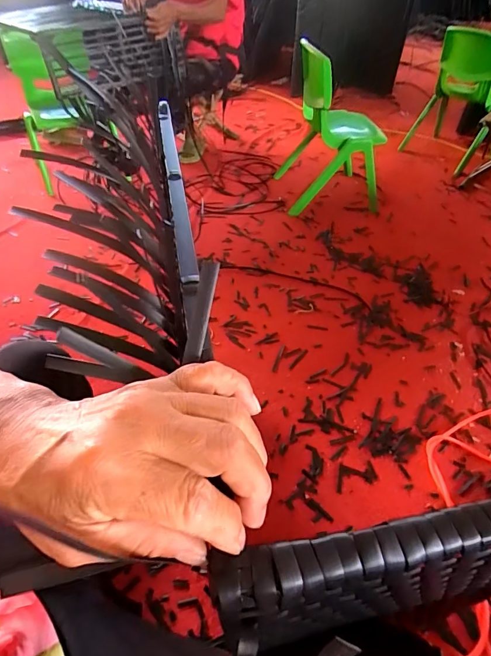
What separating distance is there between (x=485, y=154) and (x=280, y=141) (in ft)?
3.47

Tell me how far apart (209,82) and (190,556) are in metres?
1.98

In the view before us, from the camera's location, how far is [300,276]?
4.398 ft

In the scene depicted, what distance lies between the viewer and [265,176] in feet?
5.97

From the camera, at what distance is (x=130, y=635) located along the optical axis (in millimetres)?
314

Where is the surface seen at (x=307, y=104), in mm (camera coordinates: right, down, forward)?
(228, -811, 1430)

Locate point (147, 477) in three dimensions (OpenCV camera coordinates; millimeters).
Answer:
(-36, 54, 145)

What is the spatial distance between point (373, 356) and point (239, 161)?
1.27 meters

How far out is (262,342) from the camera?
110.6 cm

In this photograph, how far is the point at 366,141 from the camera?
140.7 centimetres

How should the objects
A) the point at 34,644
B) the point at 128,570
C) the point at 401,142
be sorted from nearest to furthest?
the point at 34,644
the point at 128,570
the point at 401,142

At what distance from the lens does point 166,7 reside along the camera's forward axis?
1.31 metres

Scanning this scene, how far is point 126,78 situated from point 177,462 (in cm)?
163.4

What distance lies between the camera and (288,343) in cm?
111.2

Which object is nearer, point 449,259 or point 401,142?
point 449,259

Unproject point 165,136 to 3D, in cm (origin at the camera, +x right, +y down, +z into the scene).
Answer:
(-11.5, -27.6, 57.1)

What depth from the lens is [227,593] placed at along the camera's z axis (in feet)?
0.53

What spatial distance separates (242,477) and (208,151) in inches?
78.49

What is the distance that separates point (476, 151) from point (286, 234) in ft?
4.16

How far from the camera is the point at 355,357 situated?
1.09 meters

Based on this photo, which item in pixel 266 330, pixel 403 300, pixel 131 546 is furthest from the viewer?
pixel 403 300

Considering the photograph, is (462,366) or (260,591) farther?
(462,366)

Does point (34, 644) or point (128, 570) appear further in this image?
point (128, 570)
